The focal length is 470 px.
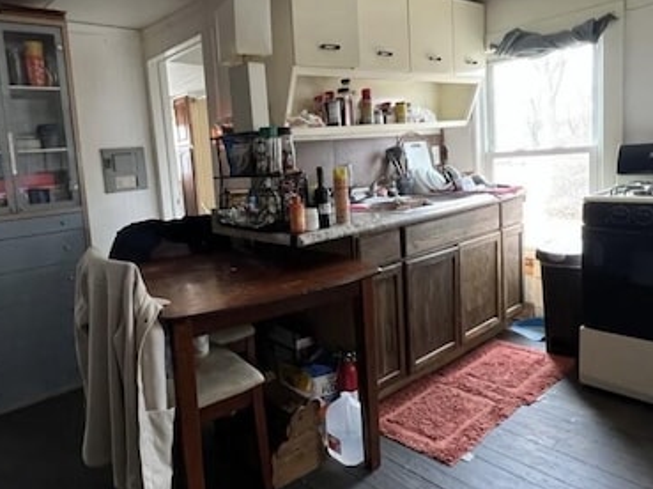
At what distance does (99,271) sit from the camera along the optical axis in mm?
1378

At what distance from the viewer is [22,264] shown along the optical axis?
239 cm

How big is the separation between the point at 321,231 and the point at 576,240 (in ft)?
6.14

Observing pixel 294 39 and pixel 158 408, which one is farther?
pixel 294 39

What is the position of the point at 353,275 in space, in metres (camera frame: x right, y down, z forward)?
(0.08, 0.11, 1.77)

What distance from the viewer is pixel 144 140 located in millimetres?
3154

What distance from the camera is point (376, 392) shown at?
6.37ft

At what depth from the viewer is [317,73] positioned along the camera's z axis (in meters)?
2.40

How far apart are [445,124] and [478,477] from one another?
2.19 metres

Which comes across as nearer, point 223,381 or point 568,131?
point 223,381

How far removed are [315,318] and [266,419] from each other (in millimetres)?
536

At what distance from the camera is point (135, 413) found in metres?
1.35

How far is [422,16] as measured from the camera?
297 centimetres

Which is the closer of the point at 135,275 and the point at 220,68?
the point at 135,275

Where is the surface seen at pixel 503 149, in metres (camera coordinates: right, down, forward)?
(1.24, -0.70, 3.57)

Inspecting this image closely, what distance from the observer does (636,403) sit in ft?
8.11

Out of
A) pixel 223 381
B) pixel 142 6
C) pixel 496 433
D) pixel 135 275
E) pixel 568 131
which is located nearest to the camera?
pixel 135 275

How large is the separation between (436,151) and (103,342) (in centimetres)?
293

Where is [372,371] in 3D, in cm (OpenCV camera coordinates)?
(16, 48, 191)

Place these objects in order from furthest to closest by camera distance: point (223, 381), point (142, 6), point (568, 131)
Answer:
point (568, 131) > point (142, 6) > point (223, 381)

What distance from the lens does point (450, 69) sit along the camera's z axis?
3.21 m

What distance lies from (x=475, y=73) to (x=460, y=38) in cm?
29

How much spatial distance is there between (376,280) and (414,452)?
725mm
